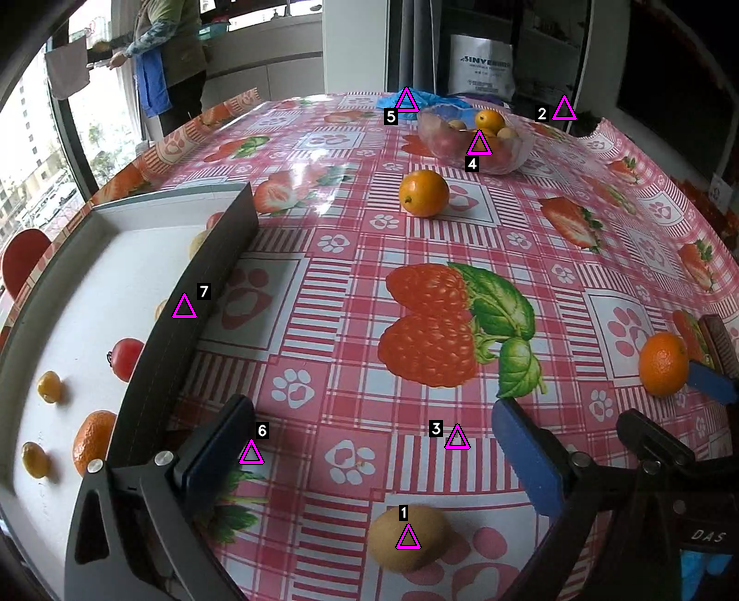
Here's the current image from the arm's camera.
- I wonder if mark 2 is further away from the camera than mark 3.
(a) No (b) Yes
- (b) Yes
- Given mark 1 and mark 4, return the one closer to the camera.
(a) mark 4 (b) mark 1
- (b) mark 1
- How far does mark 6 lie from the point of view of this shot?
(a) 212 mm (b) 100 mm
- (b) 100 mm
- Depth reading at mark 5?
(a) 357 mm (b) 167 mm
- (a) 357 mm
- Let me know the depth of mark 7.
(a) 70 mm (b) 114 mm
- (b) 114 mm
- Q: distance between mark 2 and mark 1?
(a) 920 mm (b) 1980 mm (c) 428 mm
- (b) 1980 mm
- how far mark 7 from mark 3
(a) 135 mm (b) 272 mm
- (a) 135 mm
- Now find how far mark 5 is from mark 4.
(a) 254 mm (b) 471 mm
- (a) 254 mm
